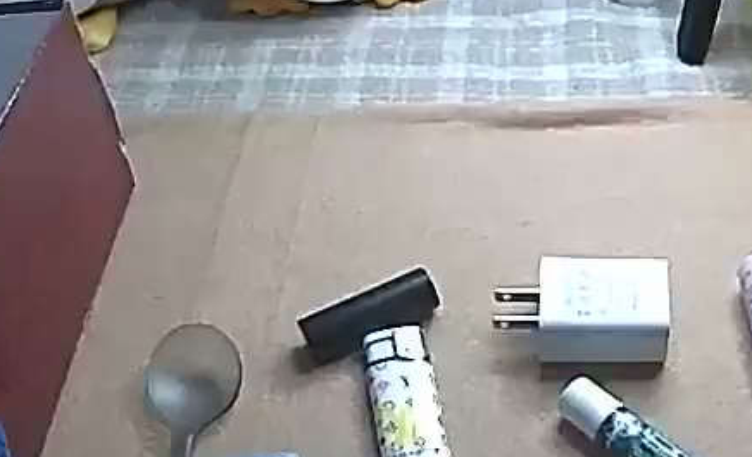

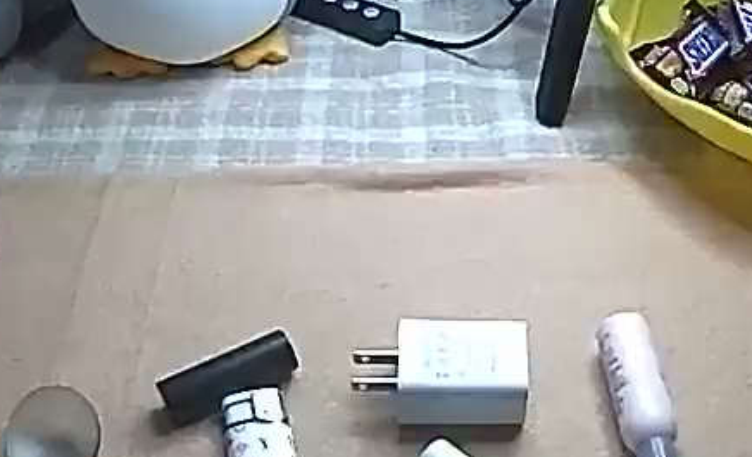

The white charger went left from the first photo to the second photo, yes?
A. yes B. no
A
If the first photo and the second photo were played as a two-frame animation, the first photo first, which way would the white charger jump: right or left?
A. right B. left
B
